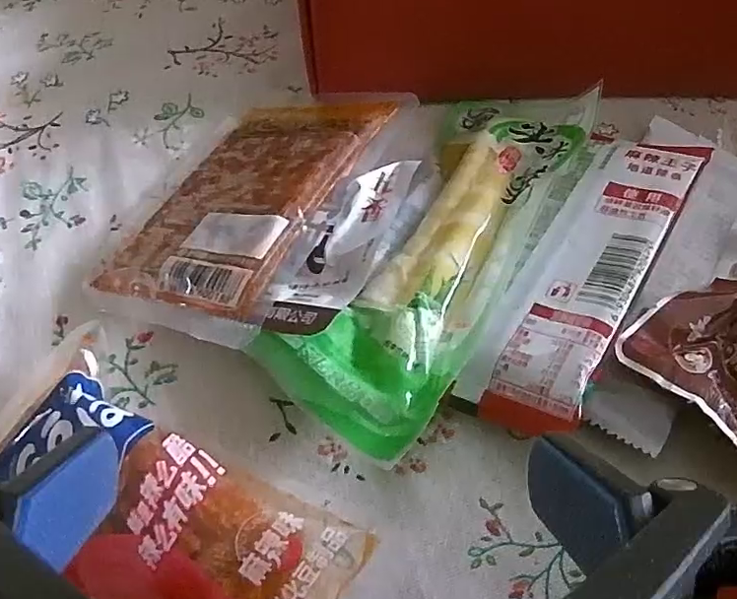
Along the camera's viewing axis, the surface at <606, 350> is 20.5 centimetres out.
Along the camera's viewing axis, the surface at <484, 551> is 19.5 centimetres out.
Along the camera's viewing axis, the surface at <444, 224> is 24.1 centimetres out.
